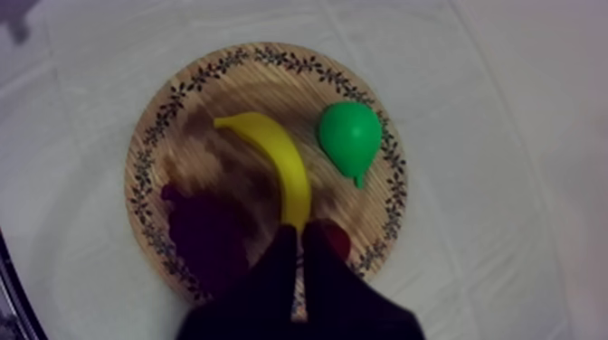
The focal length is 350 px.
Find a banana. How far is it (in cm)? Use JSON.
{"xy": [254, 126], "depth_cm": 34.3}
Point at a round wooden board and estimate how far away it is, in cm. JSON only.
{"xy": [277, 80], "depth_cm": 37.7}
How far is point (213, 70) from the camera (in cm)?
35.9
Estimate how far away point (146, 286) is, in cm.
32.3
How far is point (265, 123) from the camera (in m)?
0.34
